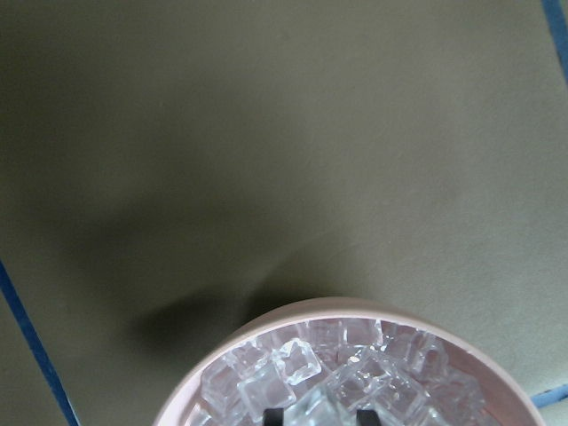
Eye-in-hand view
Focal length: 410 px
Report the depth value at the point at 550,90. Use metres. Answer: 0.255
distance camera the point at 335,350
Use metres. Answer: 0.227
I'd like the distance from the camera to the point at 55,354. Use metres. Answer: 0.298
